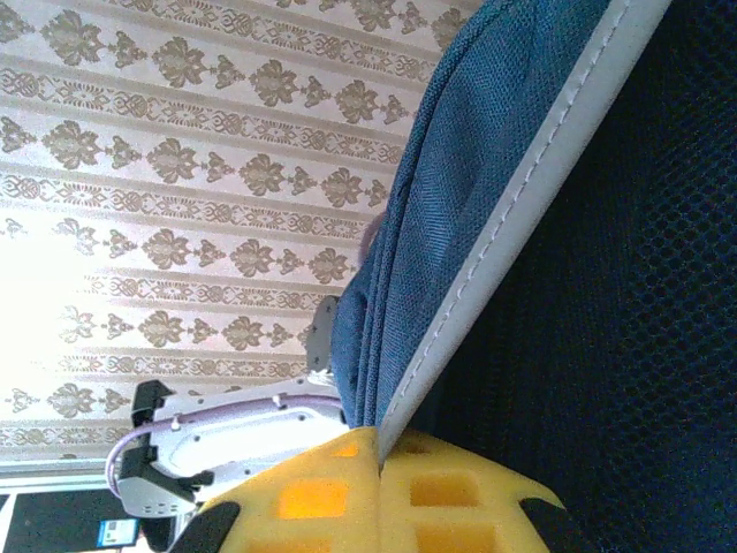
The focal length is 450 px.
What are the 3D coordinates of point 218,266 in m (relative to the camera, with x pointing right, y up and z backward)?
(-0.259, 0.016, -0.758)

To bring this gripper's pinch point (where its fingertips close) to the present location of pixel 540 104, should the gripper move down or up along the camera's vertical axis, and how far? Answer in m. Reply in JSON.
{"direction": "up", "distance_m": 0.064}

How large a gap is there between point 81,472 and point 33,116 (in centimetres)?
59.5

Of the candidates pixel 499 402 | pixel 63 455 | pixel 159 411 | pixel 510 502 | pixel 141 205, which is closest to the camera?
pixel 510 502

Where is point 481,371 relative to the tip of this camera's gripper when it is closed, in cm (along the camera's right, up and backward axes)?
(2.5, 1.3, -1.3)

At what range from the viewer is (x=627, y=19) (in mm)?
65

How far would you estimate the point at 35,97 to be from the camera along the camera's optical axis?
0.614 m

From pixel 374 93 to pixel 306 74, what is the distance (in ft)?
0.375

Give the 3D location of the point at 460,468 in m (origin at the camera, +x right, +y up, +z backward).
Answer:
(0.014, -0.031, -0.072)

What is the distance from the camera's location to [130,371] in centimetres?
77.4

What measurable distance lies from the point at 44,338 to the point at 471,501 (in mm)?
848

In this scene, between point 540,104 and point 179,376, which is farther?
point 179,376

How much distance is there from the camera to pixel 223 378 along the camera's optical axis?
0.826m

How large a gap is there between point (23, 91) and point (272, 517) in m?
0.771

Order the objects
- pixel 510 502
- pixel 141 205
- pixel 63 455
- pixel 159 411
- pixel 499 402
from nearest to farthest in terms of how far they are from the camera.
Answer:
1. pixel 510 502
2. pixel 499 402
3. pixel 159 411
4. pixel 141 205
5. pixel 63 455

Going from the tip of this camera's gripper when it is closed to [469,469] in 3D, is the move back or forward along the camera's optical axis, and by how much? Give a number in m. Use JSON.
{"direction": "back", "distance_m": 0.022}

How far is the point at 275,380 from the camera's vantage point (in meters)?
0.855

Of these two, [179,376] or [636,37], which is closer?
[636,37]

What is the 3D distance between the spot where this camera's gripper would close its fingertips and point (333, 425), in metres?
0.295

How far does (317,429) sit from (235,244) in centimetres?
45.8

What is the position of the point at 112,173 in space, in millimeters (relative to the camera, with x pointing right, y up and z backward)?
(-390, 154, -669)

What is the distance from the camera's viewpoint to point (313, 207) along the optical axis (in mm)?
771

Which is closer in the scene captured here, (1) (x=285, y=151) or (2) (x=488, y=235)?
(2) (x=488, y=235)

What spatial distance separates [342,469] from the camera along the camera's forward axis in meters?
0.072

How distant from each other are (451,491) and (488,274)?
0.118ft

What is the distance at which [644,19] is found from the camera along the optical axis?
64 millimetres

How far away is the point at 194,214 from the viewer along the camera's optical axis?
0.722 metres
